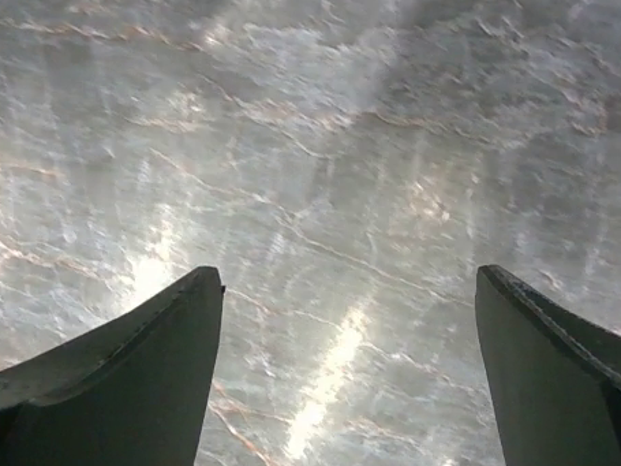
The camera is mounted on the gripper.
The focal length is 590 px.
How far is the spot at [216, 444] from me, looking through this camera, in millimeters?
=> 258
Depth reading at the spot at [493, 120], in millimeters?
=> 153
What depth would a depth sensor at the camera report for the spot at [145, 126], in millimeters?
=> 180
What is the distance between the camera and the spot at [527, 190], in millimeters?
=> 161
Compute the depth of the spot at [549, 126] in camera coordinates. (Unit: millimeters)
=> 150
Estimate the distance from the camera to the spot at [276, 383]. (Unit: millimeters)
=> 228
